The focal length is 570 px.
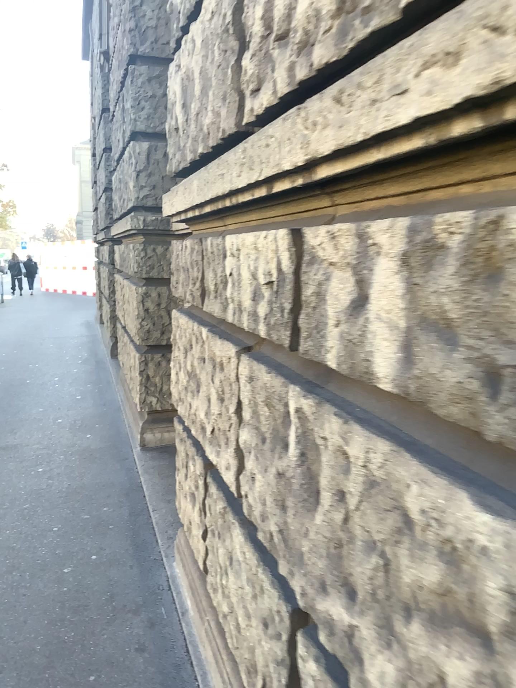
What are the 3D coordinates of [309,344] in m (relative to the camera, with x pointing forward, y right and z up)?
(1.07, 0.10, -0.01)

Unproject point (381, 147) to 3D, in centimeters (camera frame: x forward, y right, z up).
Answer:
(78, 17, 26)

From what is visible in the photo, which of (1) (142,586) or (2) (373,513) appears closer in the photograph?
(2) (373,513)

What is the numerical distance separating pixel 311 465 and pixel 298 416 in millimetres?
99

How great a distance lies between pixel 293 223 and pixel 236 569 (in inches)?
38.5

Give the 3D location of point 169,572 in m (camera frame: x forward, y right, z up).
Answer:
(2.72, -0.42, -1.12)

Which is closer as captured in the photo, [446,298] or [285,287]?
[446,298]

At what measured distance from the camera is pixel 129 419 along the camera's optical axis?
195 inches

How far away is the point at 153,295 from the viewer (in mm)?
4254

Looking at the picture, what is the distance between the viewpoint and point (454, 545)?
0.66m

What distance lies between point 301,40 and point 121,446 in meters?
3.84

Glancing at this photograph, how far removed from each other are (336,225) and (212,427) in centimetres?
109

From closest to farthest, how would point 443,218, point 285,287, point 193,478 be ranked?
point 443,218, point 285,287, point 193,478

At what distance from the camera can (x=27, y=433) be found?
188 inches

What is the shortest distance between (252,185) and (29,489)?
3.11 meters

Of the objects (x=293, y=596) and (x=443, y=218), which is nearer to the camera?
(x=443, y=218)

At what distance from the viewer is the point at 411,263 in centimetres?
73

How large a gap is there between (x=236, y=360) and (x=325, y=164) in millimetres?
697

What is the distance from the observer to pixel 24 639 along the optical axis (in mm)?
2277

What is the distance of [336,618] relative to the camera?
100 centimetres

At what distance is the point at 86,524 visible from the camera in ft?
10.5

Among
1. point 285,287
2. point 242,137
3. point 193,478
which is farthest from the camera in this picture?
point 193,478

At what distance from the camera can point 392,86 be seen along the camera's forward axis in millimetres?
701
